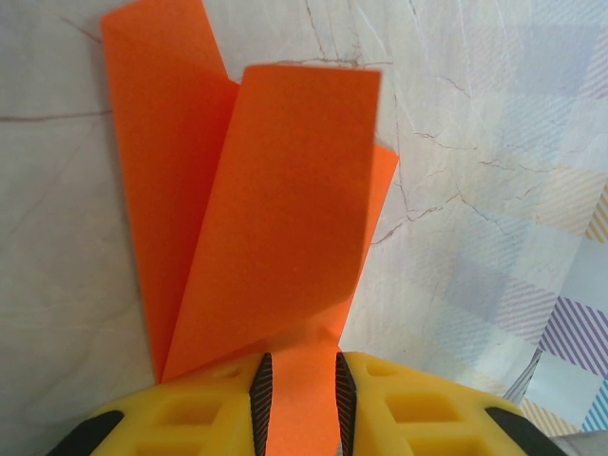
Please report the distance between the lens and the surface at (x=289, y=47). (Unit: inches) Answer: about 2.7 inches
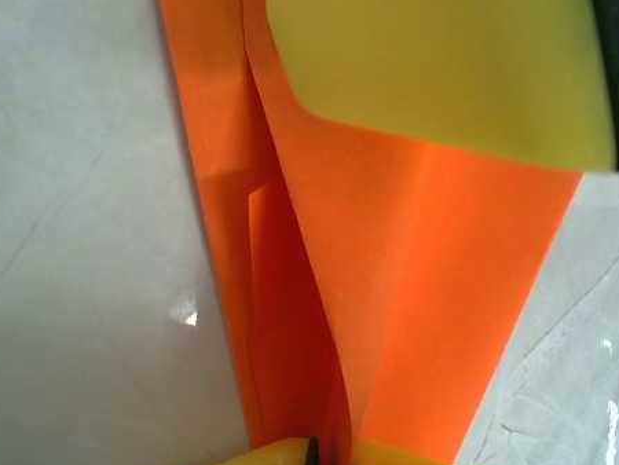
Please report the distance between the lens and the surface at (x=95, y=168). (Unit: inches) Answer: about 2.7 inches
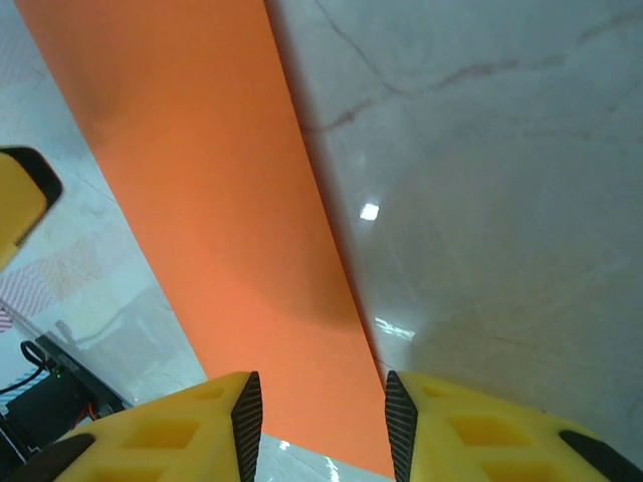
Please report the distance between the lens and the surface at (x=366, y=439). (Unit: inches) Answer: about 4.8 inches
